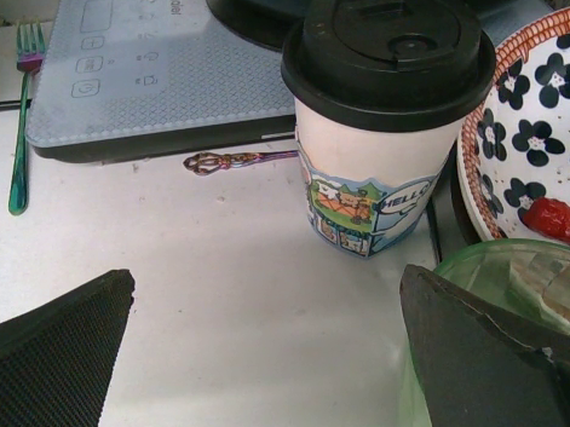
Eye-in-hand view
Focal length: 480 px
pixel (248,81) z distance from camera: 29.3 cm.
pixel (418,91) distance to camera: 17.8 cm.
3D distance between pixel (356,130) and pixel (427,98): 2.9 cm.
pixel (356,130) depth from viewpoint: 19.1 cm.
